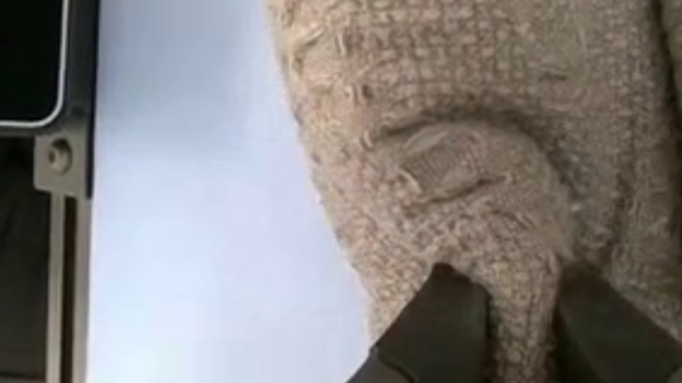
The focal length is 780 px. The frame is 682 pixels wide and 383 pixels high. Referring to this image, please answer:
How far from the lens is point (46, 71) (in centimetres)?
20.1

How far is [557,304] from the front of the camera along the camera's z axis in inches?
3.53

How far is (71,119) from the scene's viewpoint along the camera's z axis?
206 millimetres

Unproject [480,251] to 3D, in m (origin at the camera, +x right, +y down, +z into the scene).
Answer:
(0.018, 0.008, 0.099)

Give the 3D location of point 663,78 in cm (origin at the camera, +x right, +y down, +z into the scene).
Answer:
(5.7, -2.0, 13.2)

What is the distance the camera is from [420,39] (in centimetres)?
11.0

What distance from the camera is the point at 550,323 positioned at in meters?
0.090

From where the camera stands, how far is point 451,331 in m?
0.080

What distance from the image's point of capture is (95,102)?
0.207 meters

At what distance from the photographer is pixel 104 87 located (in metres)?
0.203

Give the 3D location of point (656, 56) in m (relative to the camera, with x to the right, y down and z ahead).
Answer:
(0.056, -0.024, 0.131)

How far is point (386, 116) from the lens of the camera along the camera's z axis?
0.362ft
